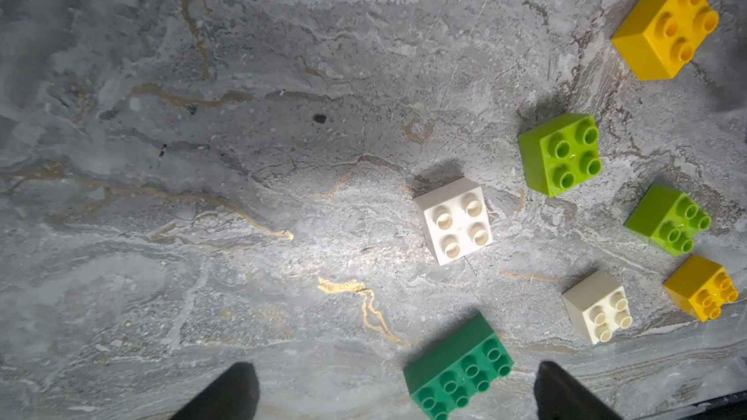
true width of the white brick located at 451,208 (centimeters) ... 3.3
